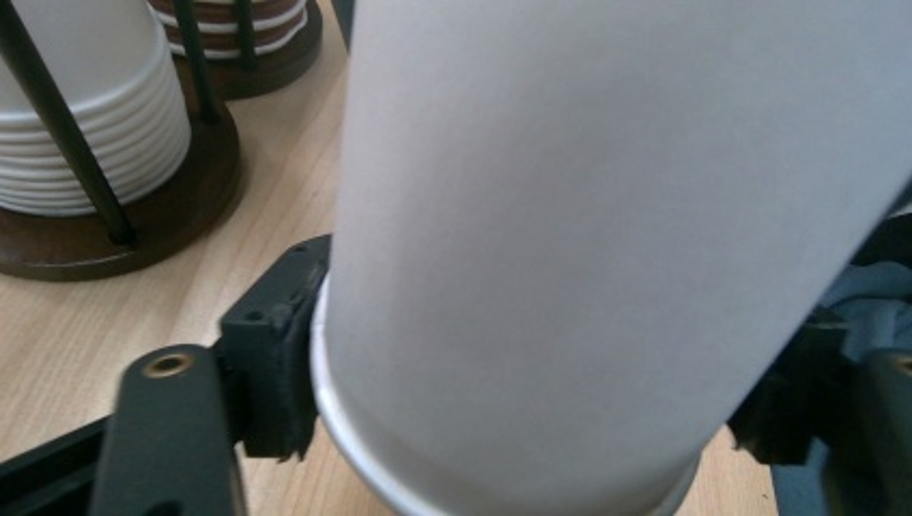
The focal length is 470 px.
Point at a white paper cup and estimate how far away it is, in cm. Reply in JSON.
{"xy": [603, 235], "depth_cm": 4.7}
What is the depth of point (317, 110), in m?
0.235
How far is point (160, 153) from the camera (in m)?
0.168
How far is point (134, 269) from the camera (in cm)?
17.0
